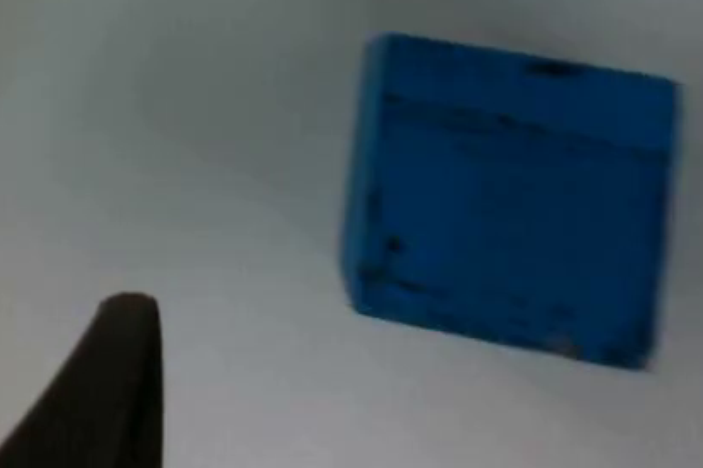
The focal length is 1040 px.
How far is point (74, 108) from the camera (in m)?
0.233
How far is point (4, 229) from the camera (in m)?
0.234
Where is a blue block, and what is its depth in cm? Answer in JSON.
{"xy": [507, 195], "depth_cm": 17.0}
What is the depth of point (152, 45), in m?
0.231
